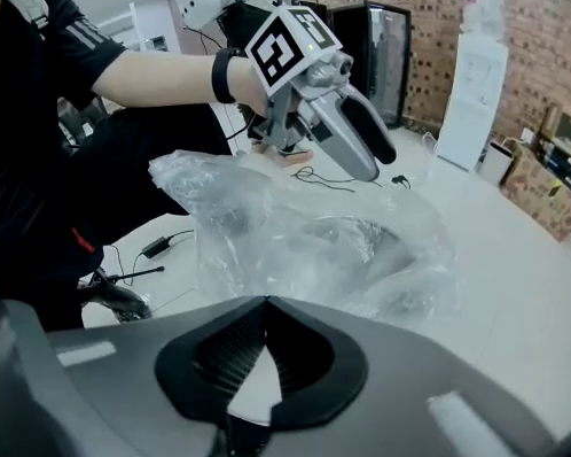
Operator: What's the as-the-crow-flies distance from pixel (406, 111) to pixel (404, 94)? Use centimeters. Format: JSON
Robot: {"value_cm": 18.4}
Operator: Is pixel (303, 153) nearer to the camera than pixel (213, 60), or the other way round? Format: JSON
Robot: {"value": "pixel (213, 60)"}
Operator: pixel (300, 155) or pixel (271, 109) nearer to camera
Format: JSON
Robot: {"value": "pixel (271, 109)"}
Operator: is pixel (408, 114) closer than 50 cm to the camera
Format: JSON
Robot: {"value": false}
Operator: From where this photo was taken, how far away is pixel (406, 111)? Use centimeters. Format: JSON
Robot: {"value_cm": 124.8}
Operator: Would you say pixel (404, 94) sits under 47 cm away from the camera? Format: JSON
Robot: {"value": false}
